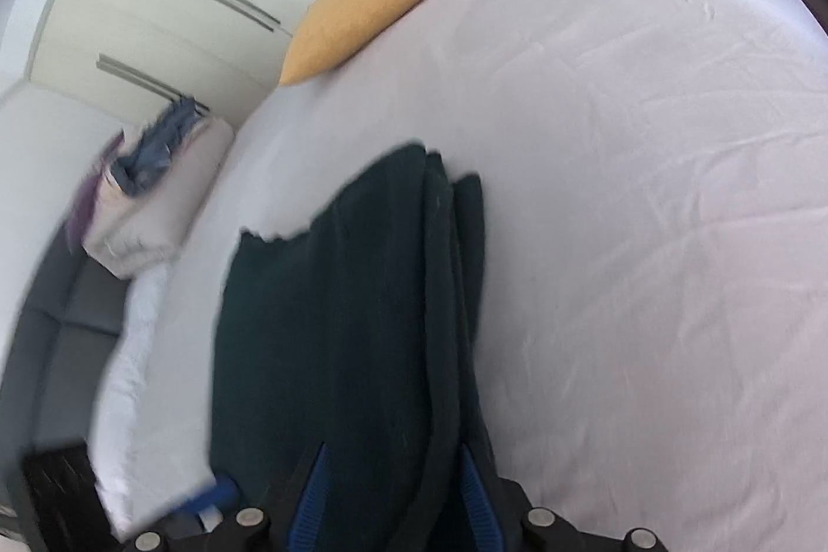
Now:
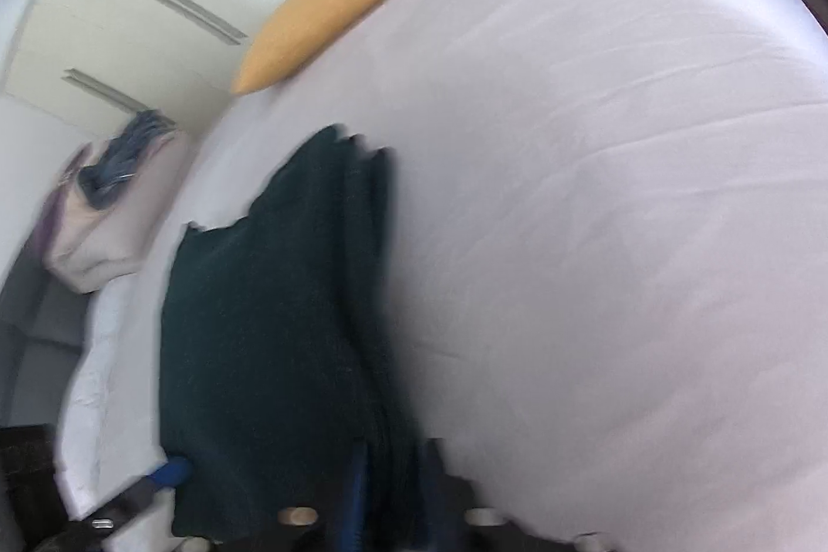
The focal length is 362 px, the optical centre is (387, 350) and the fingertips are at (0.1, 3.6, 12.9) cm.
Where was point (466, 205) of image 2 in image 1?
[569, 260]
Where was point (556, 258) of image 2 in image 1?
[667, 343]
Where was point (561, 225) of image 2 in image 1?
[673, 306]
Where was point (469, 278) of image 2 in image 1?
[577, 347]
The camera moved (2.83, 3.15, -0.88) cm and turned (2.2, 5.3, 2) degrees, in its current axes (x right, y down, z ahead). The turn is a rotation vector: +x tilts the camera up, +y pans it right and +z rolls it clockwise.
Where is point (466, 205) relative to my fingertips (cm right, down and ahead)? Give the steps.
In image 1: (569, 260)
Lens distortion: significant, but it mostly cancels in the depth
Without the rotation = (569, 260) rotated by (-2.2, -5.3, -2) degrees = (525, 273)
Shift in y = 273 - 205 = 68 px
Pixels from centre = 273 - 350 = -77 px
Depth = (focal length · move down - pixels from centre · move ahead) / shift = (362 · 3.15 - (-77) · (-0.88)) / 68 = (1140.3 - 67.76) / 68 = 1072.54 / 68 = 15.8 cm
Right of the camera ≈ 3.7 cm
Down from the camera ≈ -6.8 cm
From the fingertips = (right, down, depth) - fingertips = (3.7, -6.8, 15.8) - (0.1, 3.6, 12.9) = (3.6, -10.4, 2.9) cm
Between the fingers? no
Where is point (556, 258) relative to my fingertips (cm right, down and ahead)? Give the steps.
In image 1: (667, 343)
Lens distortion: too large to triangulate
Estimated depth ≈ 11.5 cm
Right of the camera ≈ 6.0 cm
Down from the camera ≈ -3.2 cm
From the fingertips = (right, down, depth) - fingertips = (6.0, -3.2, 11.5) - (0.1, 3.6, 12.9) = (5.9, -6.8, -1.4) cm
Between the fingers? no
